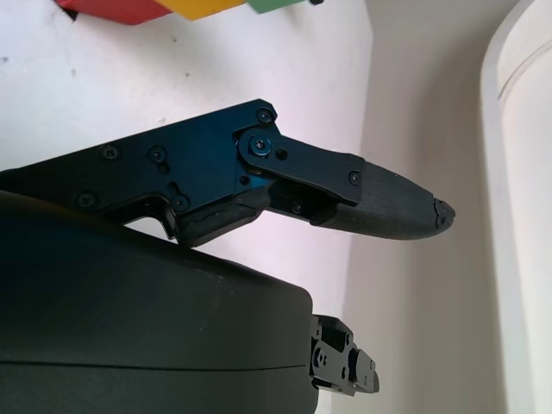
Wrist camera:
[request] hey which is further back, the point at 310,100 or the point at 528,289
[reply] the point at 528,289
[request] Distance, the point at 434,64 to the point at 113,27 in centimeters? No need to be exact. Say it as you would aloud.
[reply] ninety-one centimetres
[request] Is the point at 434,64 nearer the camera than the point at 113,27 is? True or false?
[reply] false
[request] In this image, which is closer: the point at 533,222 or the point at 210,30?
[reply] the point at 210,30
[request] What's the camera depth reading for the point at 372,266 in centimeters? No need to be exact. Say it as you would aloud.
[reply] seventy centimetres
